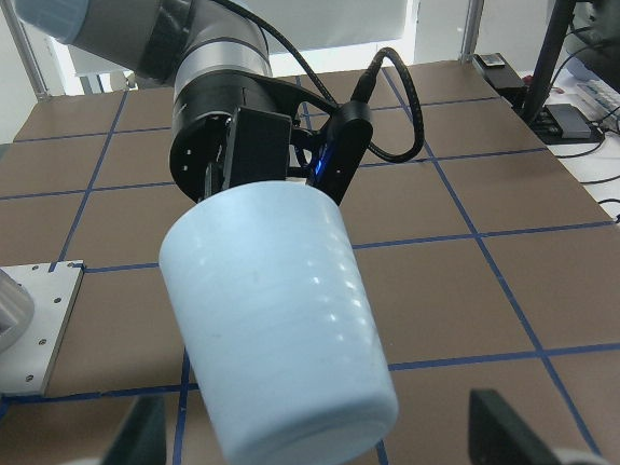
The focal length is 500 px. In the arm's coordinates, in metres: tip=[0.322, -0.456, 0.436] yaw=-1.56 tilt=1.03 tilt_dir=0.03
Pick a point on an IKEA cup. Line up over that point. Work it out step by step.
IKEA cup: pixel (276, 331)
Going straight down, the gripper lands at: (314, 405)
Error right in the picture ≈ -0.011 m
Error up in the picture ≈ 0.022 m
Picture right, in the arm's axes = (cos(yaw), sin(yaw)) = (cos(-1.56), sin(-1.56)) = (0.011, -1.000)
Picture up, in the arm's axes = (-sin(yaw), cos(yaw)) = (1.000, 0.011)
Move = error right × picture right + error up × picture up = -0.011 × (0.011, -1.000) + 0.022 × (1.000, 0.011) = (0.022, 0.011) m
Goal = tip + move = (0.322, -0.456) + (0.022, 0.011) = (0.344, -0.445) m
Length of the move = √(0.022² + 0.011²) = 0.025 m
Lined up to begin with (within 0.02 m)? 0.025 ≥ 0.02, so no
